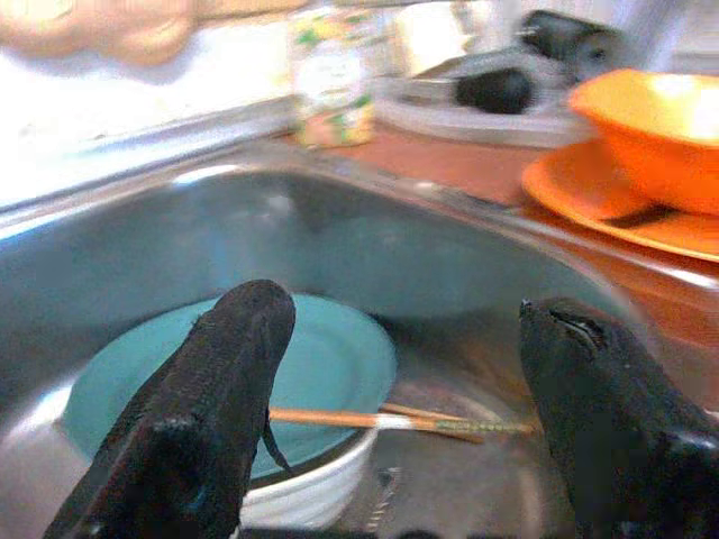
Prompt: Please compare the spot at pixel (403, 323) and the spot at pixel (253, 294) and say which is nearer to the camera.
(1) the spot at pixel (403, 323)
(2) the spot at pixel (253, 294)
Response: (2)

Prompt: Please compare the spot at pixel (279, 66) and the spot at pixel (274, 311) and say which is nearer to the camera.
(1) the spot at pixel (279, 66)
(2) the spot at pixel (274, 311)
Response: (2)

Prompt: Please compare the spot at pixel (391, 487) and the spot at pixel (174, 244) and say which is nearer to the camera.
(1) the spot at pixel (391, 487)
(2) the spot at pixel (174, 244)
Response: (1)

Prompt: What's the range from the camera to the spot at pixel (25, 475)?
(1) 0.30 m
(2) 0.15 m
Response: (1)

